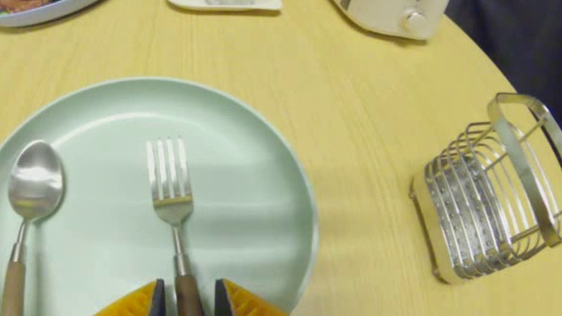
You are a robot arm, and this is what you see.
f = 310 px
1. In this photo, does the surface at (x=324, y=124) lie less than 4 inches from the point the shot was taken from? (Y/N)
N
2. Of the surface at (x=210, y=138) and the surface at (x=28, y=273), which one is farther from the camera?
The surface at (x=210, y=138)
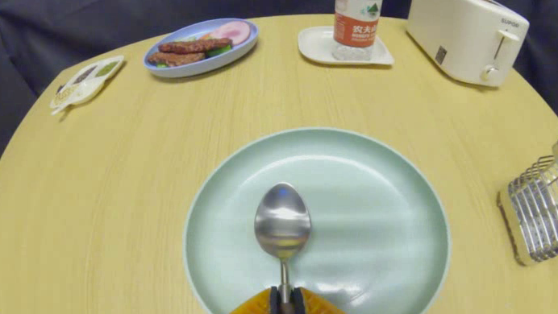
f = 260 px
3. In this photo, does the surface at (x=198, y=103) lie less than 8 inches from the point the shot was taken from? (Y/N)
N
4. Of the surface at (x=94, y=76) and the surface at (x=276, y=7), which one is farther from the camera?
The surface at (x=276, y=7)
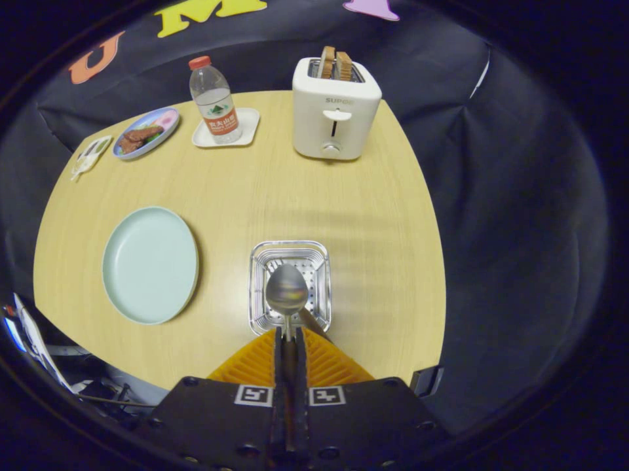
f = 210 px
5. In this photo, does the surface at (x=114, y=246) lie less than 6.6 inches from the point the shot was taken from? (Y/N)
N
